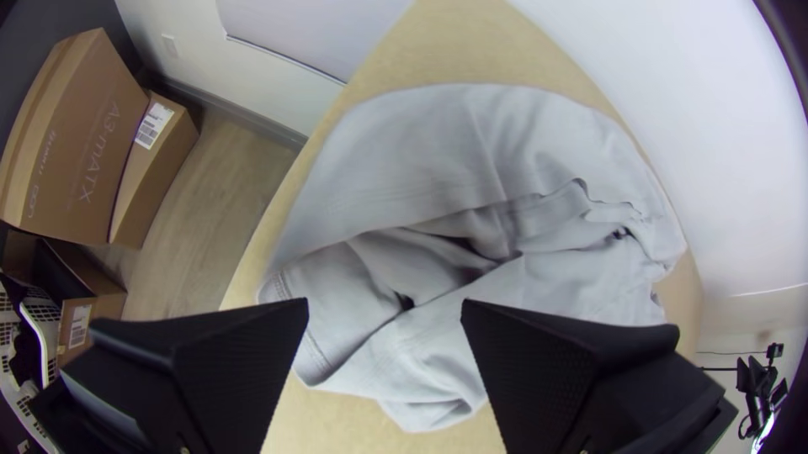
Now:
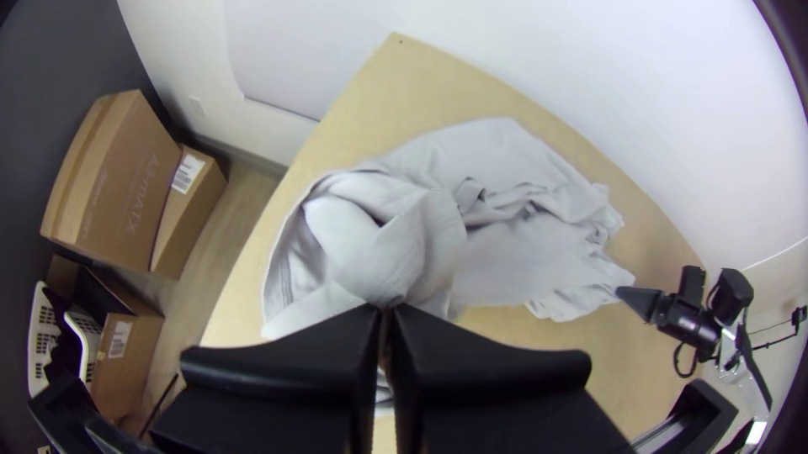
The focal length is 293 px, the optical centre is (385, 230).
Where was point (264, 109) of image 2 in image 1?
[249, 51]
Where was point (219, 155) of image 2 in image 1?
[191, 103]
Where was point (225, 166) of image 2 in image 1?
[198, 115]
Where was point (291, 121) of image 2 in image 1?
[282, 66]
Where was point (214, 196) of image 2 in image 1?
[183, 151]
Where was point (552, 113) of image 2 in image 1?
[616, 112]
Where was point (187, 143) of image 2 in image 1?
[155, 89]
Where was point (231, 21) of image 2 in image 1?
out of view
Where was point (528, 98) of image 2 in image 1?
[599, 90]
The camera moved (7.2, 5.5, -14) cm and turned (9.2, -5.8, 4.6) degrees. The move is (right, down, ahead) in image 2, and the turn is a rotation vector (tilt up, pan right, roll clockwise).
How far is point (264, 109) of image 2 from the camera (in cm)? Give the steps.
Match in image 1: (249, 51)
Lens distortion: too large to triangulate
Depth by eye ~ 78.1 cm
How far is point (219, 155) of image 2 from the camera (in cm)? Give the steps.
Match in image 1: (191, 103)
Lens distortion: too large to triangulate
Depth by eye ~ 117.3 cm
